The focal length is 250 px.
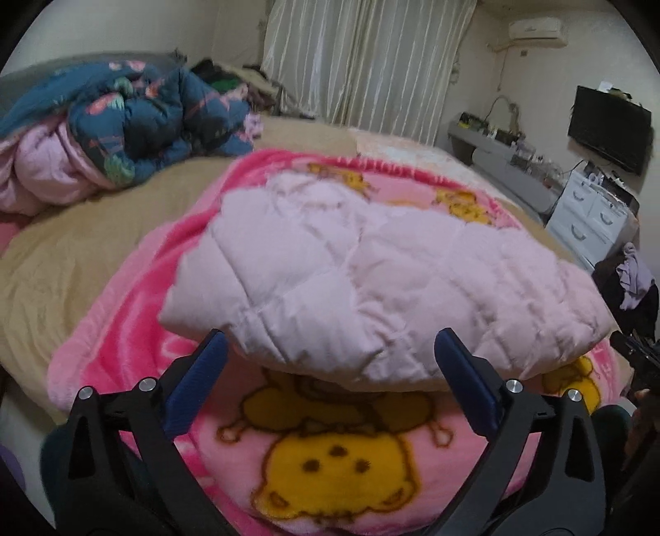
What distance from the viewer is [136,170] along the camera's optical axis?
0.49 m

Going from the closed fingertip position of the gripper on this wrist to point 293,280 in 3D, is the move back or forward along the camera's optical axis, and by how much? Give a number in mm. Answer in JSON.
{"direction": "forward", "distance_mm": 43}

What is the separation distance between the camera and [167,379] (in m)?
0.07

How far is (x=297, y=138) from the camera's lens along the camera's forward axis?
1069mm

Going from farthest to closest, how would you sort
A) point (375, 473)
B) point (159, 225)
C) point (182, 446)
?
1. point (159, 225)
2. point (375, 473)
3. point (182, 446)

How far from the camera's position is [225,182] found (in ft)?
1.75

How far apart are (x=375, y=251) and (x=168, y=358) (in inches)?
9.01

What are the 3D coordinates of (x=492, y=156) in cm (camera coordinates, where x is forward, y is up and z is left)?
(180.0, 96.2, -147.8)

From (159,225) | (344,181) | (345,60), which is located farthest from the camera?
(345,60)

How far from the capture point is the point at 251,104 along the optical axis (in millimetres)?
1797

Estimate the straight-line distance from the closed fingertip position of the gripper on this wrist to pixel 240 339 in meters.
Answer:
0.06

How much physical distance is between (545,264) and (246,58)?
9.626 ft

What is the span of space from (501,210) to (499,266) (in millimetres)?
630

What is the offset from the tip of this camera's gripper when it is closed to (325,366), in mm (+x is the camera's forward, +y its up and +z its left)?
(25, -32, 2)

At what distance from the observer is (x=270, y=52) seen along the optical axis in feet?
6.10

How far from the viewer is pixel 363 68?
2.05 meters

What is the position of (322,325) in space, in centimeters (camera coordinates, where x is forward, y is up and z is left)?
(16.0, -4.0, 0.4)

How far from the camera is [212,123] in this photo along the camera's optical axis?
64.9 centimetres

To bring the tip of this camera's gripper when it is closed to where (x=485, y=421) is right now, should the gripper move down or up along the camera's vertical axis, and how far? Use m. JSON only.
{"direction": "down", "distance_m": 0.021}

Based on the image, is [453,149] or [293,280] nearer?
[293,280]

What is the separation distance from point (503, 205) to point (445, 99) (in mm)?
2274

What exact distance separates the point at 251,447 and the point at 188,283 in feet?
0.47

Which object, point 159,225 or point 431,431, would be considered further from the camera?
point 159,225

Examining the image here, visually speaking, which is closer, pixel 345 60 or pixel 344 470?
pixel 344 470

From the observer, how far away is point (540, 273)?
0.856ft

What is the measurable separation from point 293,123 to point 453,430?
5.343 ft

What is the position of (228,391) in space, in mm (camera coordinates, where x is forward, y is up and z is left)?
(201, -119, 93)
